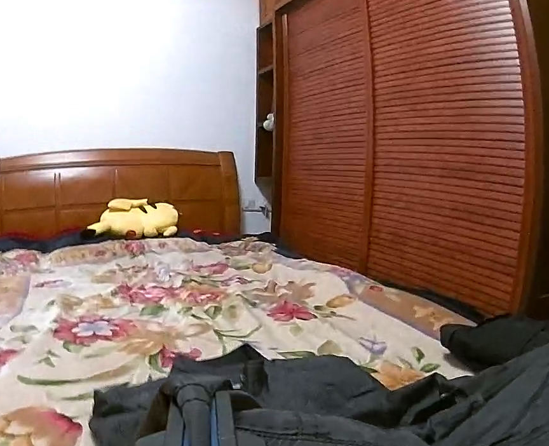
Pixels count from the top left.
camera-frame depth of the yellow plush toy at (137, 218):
1.73 m.
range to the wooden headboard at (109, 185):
1.82 m.
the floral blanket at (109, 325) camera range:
0.79 m.
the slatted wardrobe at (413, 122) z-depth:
1.26 m.
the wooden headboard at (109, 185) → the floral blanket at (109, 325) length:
1.20 m.
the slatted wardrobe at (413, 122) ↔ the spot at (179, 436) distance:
1.34 m.
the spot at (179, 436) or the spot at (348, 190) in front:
The spot at (179, 436).
